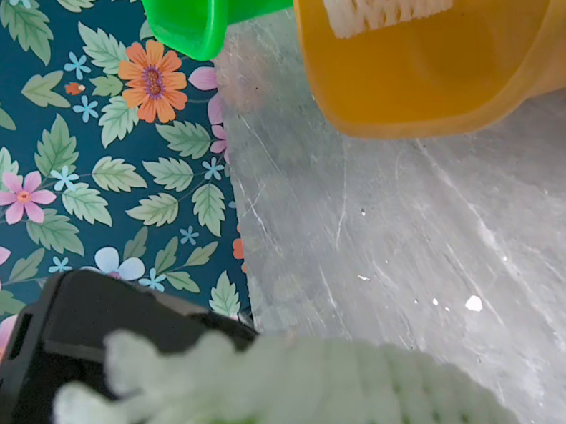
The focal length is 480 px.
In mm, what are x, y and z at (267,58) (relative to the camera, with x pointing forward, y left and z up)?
(483, 12, 139)

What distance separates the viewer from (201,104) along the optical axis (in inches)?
29.35

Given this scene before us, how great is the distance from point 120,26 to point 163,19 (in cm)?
27.7

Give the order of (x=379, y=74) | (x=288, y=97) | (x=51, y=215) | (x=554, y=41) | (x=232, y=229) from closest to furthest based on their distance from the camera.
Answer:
(x=554, y=41) < (x=379, y=74) < (x=288, y=97) < (x=51, y=215) < (x=232, y=229)

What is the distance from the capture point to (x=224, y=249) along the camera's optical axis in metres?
0.801

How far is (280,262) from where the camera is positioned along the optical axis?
0.553 meters

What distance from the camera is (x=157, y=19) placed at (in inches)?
17.86

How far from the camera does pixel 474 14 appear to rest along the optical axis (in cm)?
22.0

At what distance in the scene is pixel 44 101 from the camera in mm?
673

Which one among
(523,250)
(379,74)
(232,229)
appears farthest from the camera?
(232,229)

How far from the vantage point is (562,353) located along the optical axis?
208mm

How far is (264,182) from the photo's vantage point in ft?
1.827

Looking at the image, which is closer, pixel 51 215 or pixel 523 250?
pixel 523 250

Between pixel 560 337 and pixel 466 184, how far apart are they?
84 mm

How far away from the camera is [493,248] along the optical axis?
0.780 ft

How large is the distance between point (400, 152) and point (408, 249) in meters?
0.059

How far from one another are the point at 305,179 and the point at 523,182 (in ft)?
0.827

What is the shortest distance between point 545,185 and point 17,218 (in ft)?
2.190

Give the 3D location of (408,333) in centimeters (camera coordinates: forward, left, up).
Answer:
(32.7, -9.0, -8.0)

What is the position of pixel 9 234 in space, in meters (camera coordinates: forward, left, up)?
(0.679, 0.359, -0.030)

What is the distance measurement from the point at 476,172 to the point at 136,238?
59.6 centimetres

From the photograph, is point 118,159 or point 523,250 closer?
point 523,250
